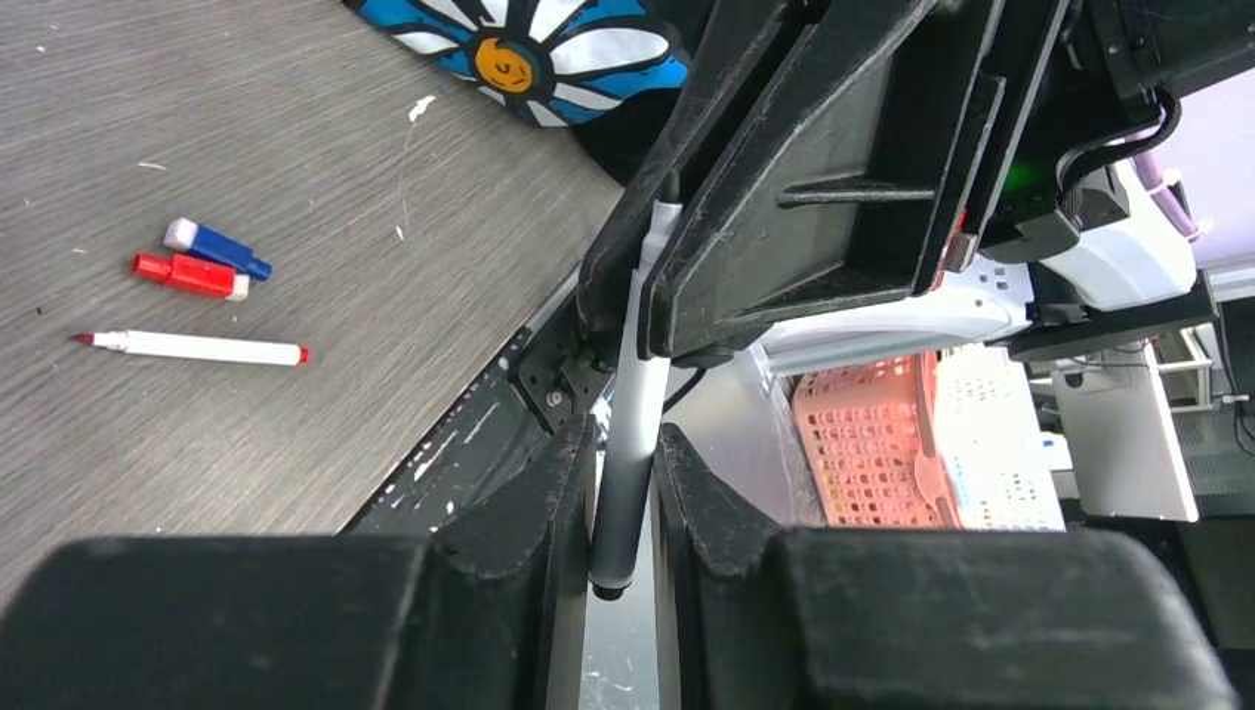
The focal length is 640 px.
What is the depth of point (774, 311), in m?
0.131
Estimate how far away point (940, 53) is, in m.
0.130
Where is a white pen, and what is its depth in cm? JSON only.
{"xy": [123, 340], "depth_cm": 24.2}
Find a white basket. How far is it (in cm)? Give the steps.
Position in the image: (986, 432)
Edges: (944, 456), (1039, 431)
Size in the image = sqrt((1039 - 944)^2 + (456 - 431)^2) = 98 px
Physical size: about 10.7 cm
Depth = focal length * physical size / size in the image = 640 * 10.7 / 98 = 69.9 cm
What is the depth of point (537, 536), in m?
0.079
